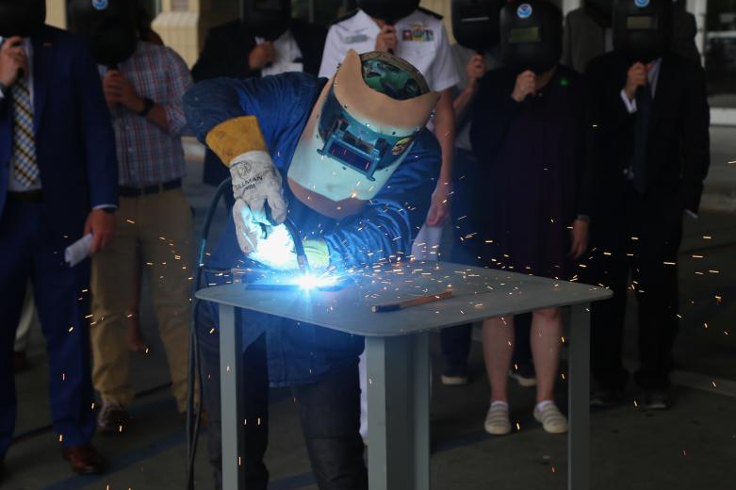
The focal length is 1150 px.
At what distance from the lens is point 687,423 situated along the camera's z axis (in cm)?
474

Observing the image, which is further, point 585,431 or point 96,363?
point 96,363

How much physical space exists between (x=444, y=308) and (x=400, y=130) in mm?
436

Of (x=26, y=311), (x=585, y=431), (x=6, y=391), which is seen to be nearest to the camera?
(x=585, y=431)

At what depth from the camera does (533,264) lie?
4.62m

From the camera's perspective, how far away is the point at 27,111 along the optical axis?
13.4 ft

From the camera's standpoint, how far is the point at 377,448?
255 centimetres

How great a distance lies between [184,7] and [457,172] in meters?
12.7

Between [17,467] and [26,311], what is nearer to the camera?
[17,467]

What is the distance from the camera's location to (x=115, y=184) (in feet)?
14.0

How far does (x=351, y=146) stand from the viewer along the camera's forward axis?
276cm

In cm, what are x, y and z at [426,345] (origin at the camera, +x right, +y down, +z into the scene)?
(13, 23, 264)

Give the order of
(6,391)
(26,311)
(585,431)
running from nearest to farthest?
(585,431)
(6,391)
(26,311)

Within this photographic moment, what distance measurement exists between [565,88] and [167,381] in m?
2.32

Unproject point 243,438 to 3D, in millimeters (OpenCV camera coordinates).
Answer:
(-324, 504, 2991)

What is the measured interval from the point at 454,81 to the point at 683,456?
174cm

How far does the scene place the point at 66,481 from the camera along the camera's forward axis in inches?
166

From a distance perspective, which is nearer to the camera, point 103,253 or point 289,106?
point 289,106

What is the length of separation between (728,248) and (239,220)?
6.35 metres

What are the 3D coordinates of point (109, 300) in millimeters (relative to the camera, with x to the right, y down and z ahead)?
(-1078, 230, 4794)

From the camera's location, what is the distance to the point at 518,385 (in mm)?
5293

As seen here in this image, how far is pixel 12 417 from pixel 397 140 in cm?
219

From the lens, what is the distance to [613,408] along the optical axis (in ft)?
16.2
